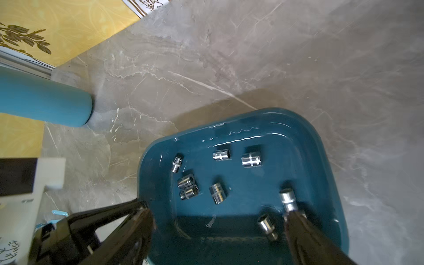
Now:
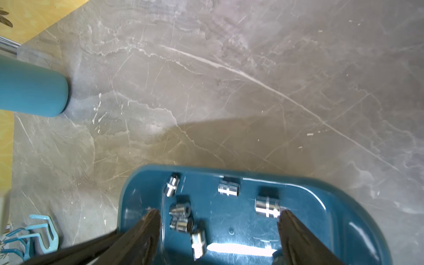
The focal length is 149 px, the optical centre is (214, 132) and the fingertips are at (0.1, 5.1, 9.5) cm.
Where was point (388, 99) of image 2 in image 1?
[338, 116]
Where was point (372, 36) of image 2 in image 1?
[325, 69]
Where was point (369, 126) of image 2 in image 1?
[324, 137]
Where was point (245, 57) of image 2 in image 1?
[232, 82]
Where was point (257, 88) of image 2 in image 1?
[241, 106]
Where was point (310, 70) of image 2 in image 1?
[281, 93]
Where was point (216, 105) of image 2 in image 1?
[210, 119]
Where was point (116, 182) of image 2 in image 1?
[126, 182]
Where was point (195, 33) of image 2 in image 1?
[195, 62]
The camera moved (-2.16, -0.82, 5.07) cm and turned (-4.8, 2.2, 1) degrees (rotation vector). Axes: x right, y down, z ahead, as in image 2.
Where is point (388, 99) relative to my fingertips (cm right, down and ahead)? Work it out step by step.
Same point in image 1: (338, 116)
Lens distortion: small
Corrected for the turn = (338, 116) rotated by (4.8, -2.2, -1) degrees = (330, 102)
Shift in x = 330 − 388 = -58 px
Pixels from centre = 330 − 214 = 116 px
Depth = (focal length × move right − pixels from centre × move ahead) ÷ shift = (149 × (-2.16) − 116 × 5.07) ÷ (-58) = (-321.84 − 588.12) ÷ (-58) = -909.96 ÷ (-58) = 15.7 cm
Right of the camera ≈ 18.4 cm
Down from the camera ≈ -3.3 cm
From the fingertips = (right, down, depth) − fingertips = (18.4, -3.3, 15.7) − (0.1, 5.1, 9.5) = (18.3, -8.4, 6.2) cm
Is that point where the fingertips would close? no
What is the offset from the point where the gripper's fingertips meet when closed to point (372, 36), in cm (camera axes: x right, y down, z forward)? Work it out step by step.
Same point in image 1: (325, 69)
Lens distortion: small
Corrected for the turn = (325, 69) rotated by (4.8, -2.2, -1) degrees = (319, 54)
Shift in x = 319 − 372 = -53 px
Pixels from centre = 319 − 214 = 105 px
Depth = (focal length × move right − pixels from centre × move ahead) ÷ shift = (149 × (-2.16) − 105 × 5.07) ÷ (-53) = (-321.84 − 532.35) ÷ (-53) = -854.19 ÷ (-53) = 16.1 cm
Right of the camera ≈ 17.1 cm
Down from the camera ≈ -9.7 cm
From the fingertips = (right, down, depth) − fingertips = (17.1, -9.7, 16.1) − (0.1, 5.1, 9.5) = (17.0, -14.8, 6.6) cm
Is that point where the fingertips would close? no
